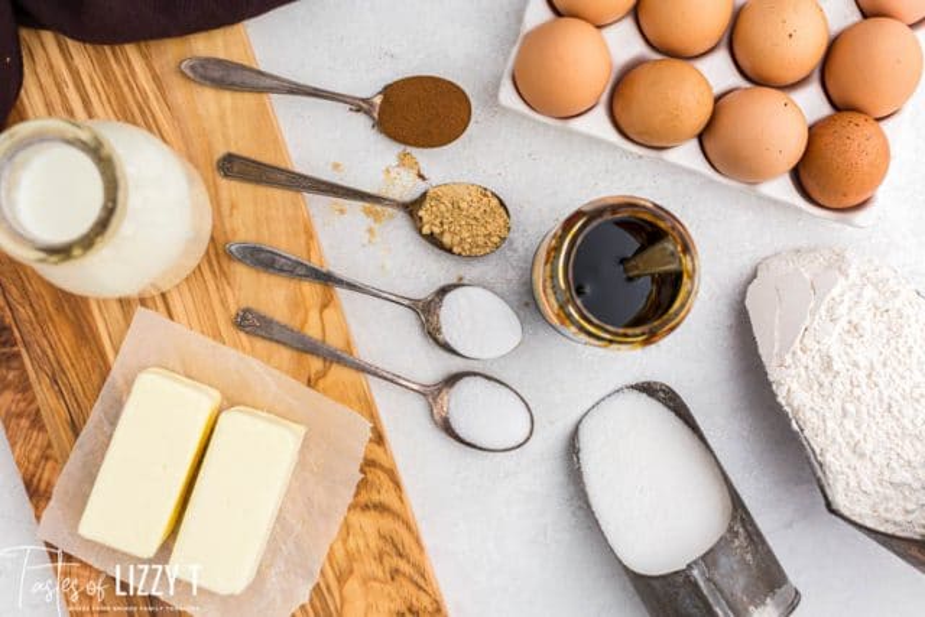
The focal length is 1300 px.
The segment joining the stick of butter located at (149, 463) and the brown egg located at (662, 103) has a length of 27.1 centimetres.
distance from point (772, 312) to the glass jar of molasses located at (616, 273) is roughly 8.2 centimetres
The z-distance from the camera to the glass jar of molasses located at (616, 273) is 57.6 centimetres.
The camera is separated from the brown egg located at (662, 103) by 56.7 centimetres.
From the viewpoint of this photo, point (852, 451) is 58.8 centimetres away.
